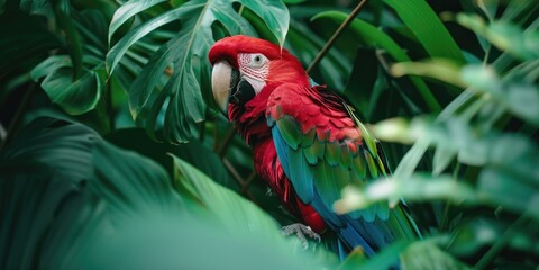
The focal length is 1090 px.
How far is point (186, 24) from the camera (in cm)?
171.3
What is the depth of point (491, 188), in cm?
101.4
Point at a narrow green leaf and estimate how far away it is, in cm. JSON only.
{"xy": [384, 44], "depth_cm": 184.2}
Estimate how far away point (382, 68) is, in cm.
195.1
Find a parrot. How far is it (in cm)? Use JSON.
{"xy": [304, 143], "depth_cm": 167.1}
